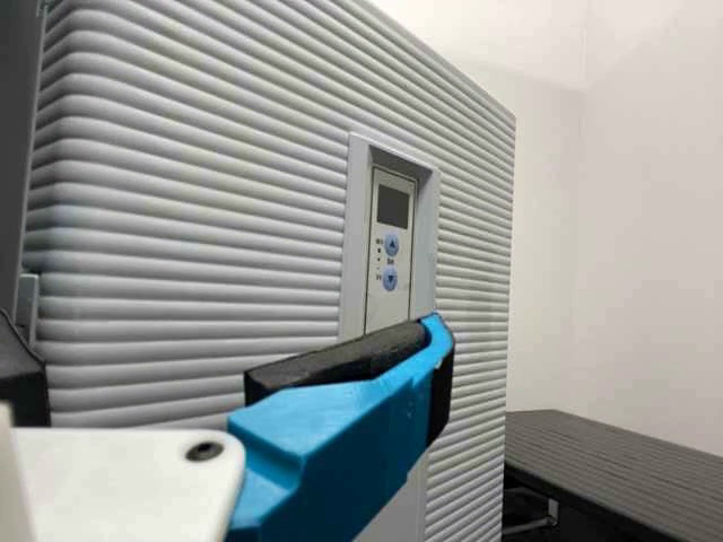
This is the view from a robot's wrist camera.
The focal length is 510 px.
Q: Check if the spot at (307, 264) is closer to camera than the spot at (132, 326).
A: no
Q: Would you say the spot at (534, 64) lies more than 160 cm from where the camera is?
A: no
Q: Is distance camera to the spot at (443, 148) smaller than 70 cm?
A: yes
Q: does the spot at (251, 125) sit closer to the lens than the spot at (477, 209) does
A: yes
